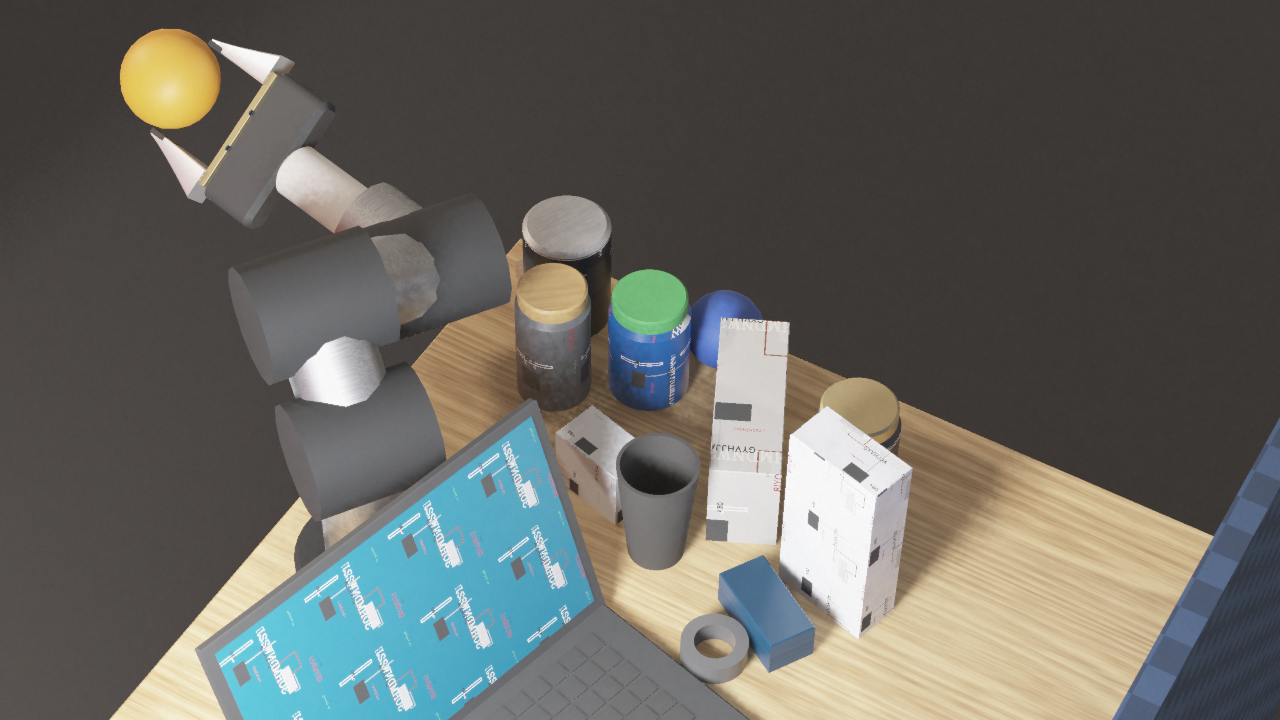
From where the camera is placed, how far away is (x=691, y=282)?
3.414 m

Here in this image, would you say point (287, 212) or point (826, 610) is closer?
point (826, 610)

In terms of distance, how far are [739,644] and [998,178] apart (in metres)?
1.588

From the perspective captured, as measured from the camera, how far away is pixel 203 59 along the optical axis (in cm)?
218.5

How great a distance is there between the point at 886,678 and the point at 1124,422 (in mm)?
1264

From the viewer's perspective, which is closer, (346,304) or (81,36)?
(346,304)

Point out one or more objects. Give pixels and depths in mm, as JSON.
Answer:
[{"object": "box", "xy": [748, 431], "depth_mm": 2126}]

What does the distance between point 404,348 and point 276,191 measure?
1176mm

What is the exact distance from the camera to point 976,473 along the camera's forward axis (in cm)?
221.5

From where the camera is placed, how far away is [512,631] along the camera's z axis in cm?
204.7

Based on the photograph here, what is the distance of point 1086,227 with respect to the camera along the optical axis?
3.487 metres

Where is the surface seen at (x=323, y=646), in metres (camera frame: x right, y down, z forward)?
(-0.224, 0.203, 1.923)

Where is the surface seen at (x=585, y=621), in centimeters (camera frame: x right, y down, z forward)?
(-4.2, 20.2, 209.6)

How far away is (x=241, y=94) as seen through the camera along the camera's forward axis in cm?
363.4

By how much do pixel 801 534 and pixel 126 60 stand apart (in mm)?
665

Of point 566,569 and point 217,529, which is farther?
point 217,529

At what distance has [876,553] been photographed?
2.032 meters

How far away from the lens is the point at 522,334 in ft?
7.191
